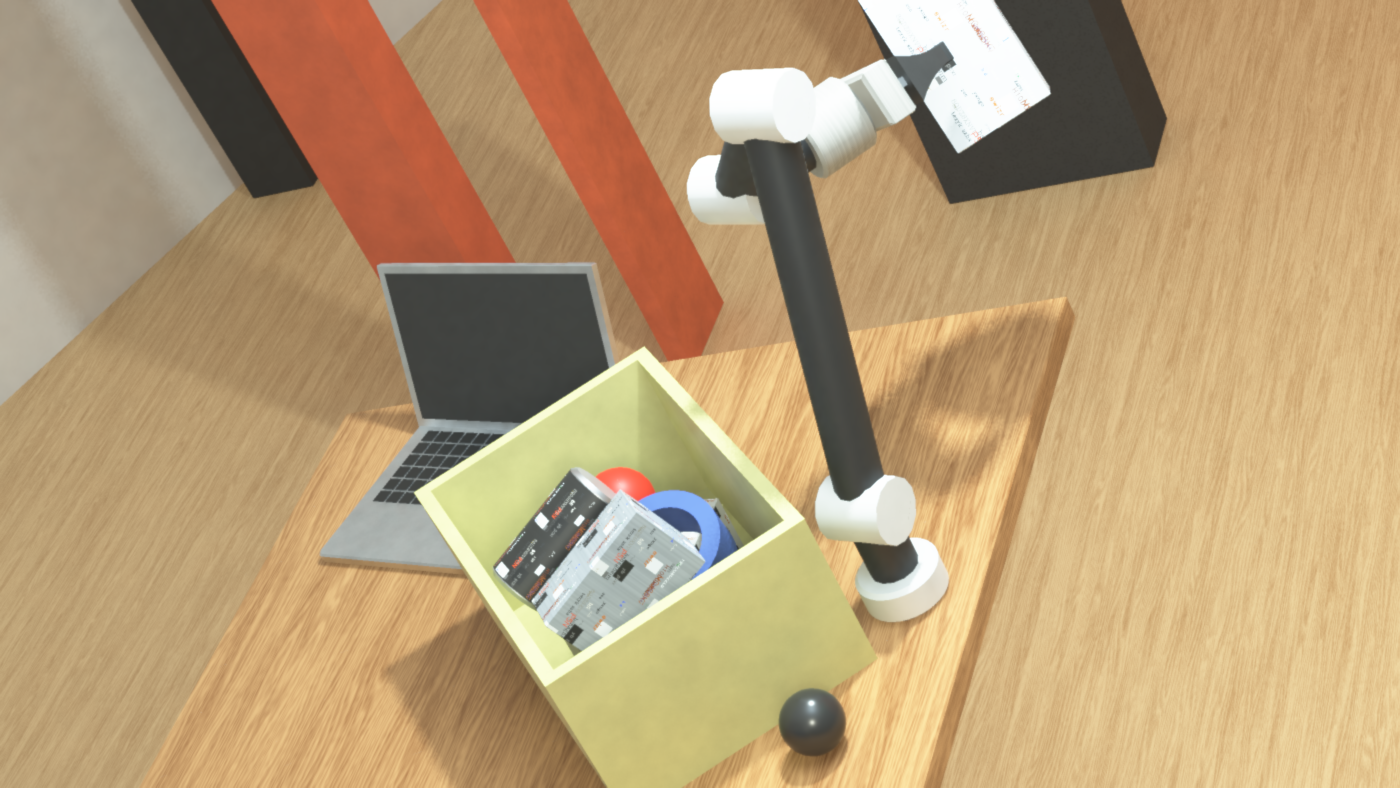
Query: I wonder if pixel (739, 730) is further away from the camera than pixel (1213, 787). Answer yes or no.
Result: no
Query: I wonder if the can at (551, 534) is further away from the camera than pixel (311, 66). Answer yes or no.
Result: no
Query: How far back from the lens is pixel (834, 707)? (in centimetres) No need to be exact. Write numbers in words.
Result: two hundred thirty-seven centimetres
Query: Determine whether the ball at (812, 722) is positioned at a distance of less than 400 centimetres from the camera. Answer yes or no.
Result: yes
